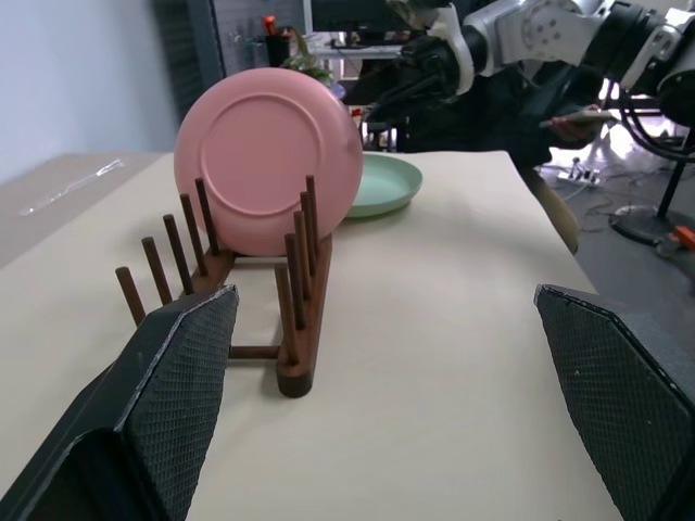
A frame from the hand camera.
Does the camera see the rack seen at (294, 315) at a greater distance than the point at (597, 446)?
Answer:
Yes.
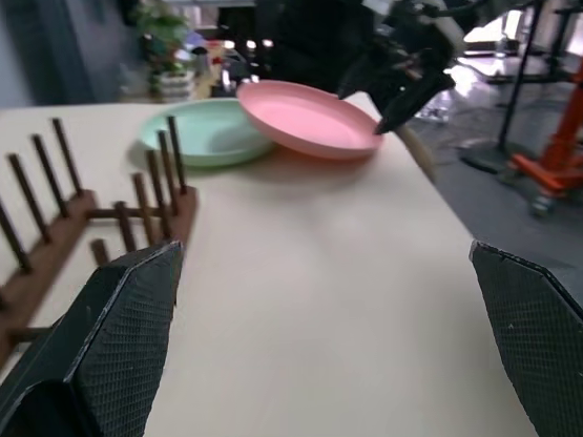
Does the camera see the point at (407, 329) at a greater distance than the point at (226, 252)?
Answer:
No.
